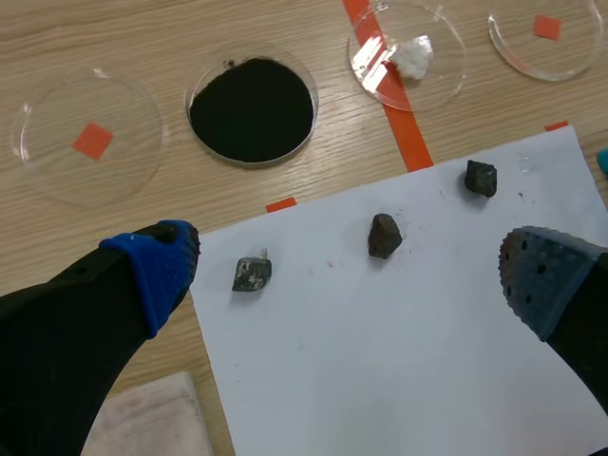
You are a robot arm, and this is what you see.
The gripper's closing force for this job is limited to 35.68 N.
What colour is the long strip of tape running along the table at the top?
Orange-red
What's the range from the camera to the white sheet at [380, 370] in meters? Roughly is fine. Leave out the unit.
0.23
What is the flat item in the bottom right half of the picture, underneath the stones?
A sheet of white paper
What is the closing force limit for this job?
35.68 N
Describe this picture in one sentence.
A gripper's two padded fingers reach over a wooden table where three dark stones lie on white paper, with several clear round dishes nearby.
What's nearer the camera in this picture, pixel [83, 339] or pixel [70, 167]?
pixel [83, 339]
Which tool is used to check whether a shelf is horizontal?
A spirit level
